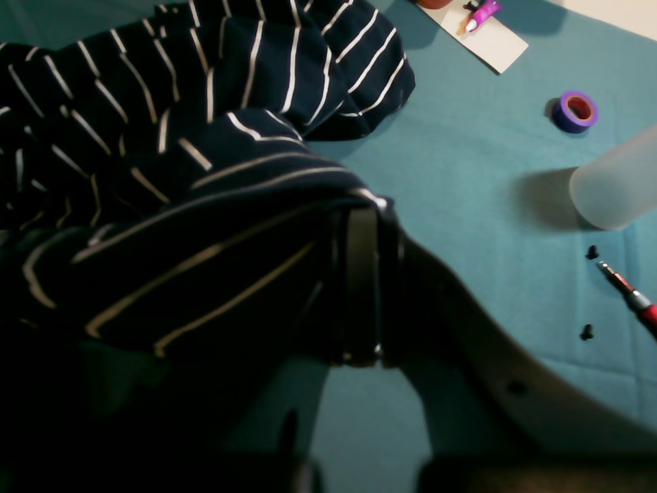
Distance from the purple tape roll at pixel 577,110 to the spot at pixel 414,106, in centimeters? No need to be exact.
Straight line: 22 cm.

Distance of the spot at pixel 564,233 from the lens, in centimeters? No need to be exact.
Its depth is about 37 cm.

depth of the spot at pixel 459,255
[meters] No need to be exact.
Roughly 0.34 m.

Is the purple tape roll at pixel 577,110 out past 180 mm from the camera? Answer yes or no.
Yes.

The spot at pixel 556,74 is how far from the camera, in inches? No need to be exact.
18 in or so.

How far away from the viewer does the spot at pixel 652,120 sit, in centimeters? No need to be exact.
45 cm.

